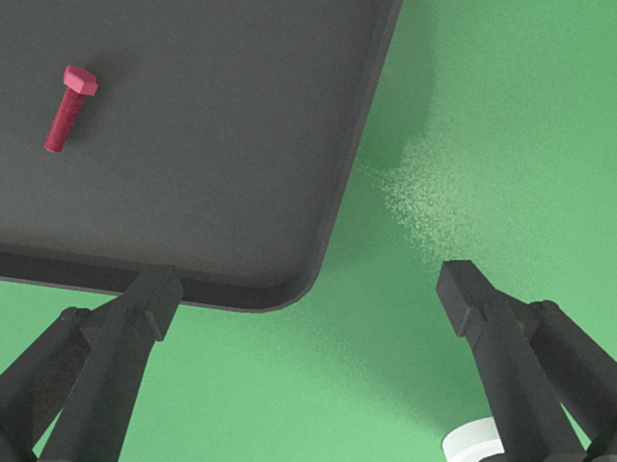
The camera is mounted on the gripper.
the spot at <431, 64> / the tray at <184, 141> distance (mm): 105
the bolt at <69, 106> depth estimate (mm): 122
the spot at <297, 249> camera depth (mm): 171
the tray at <184, 141> vs the spot at <362, 298> closest: tray at <184, 141>
the spot at <431, 64>-the spot at <268, 421> closer to camera: spot at <431, 64>
3D distance between the spot at <334, 202> and the bolt at <69, 106> (mm): 108
lens-to-spot at <153, 158> distance (mm): 142
camera-to-spot at <602, 114> distance (mm): 137
